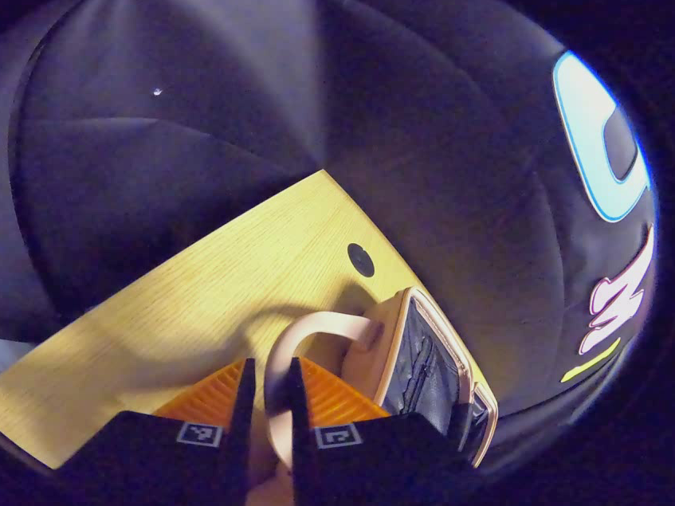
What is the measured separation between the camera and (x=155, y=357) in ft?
0.389

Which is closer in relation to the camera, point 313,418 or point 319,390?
point 313,418

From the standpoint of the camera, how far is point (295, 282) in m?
0.243

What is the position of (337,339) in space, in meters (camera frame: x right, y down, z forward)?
(0.003, 0.094, 0.233)

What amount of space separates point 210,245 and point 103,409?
0.174m

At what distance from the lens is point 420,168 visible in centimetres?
31.2

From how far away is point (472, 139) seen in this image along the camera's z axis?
25.3 centimetres

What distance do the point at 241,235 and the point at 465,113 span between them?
299 mm

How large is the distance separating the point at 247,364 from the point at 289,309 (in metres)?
0.097

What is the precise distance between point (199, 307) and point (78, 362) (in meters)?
0.102

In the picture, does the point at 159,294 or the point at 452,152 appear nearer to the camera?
the point at 159,294

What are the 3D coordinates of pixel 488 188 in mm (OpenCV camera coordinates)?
(211, -92, 292)

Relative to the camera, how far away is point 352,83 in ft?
0.827

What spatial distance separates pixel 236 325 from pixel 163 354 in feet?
0.205

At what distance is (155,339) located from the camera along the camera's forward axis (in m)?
0.124

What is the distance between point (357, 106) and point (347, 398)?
334 millimetres

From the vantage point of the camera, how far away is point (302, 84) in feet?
0.809

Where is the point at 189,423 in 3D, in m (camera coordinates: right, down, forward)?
(-0.045, 0.069, 0.058)

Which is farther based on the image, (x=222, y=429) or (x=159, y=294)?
(x=159, y=294)

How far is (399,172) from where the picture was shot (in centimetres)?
32.8

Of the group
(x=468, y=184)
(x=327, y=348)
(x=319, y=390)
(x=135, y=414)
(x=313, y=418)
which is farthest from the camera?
(x=468, y=184)

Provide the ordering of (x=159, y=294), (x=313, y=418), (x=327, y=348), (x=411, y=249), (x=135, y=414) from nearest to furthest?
(x=135, y=414) → (x=313, y=418) → (x=159, y=294) → (x=327, y=348) → (x=411, y=249)

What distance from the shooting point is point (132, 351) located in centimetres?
10.9
